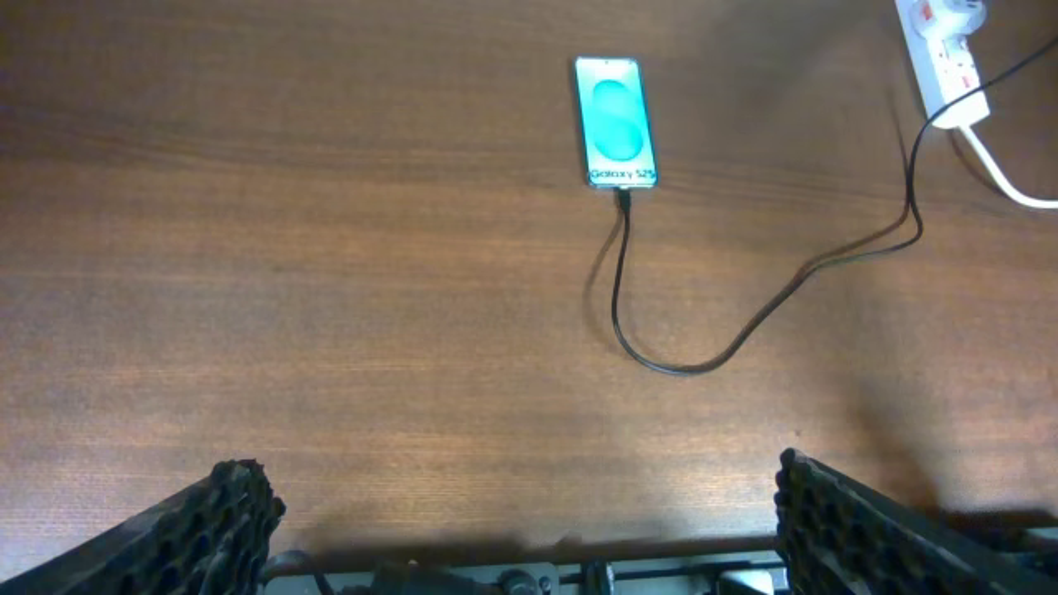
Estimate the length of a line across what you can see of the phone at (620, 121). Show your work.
Physical size ≈ 6.8 cm
Edge pixels: (582, 126), (647, 118)
Size in pixels = √((647 − 582)² + (126 − 118)²) = 65 px
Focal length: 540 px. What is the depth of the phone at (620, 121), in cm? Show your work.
Distance = focal length × physical size ÷ size in pixels = 540 × 6.8 ÷ 65 = 56.5 cm
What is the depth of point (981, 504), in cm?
49.3
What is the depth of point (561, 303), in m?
0.475
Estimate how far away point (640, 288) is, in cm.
49.3
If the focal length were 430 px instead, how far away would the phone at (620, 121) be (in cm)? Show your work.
Distance = focal length × physical size ÷ size in pixels = 430 × 6.8 ÷ 65 = 45.0 cm
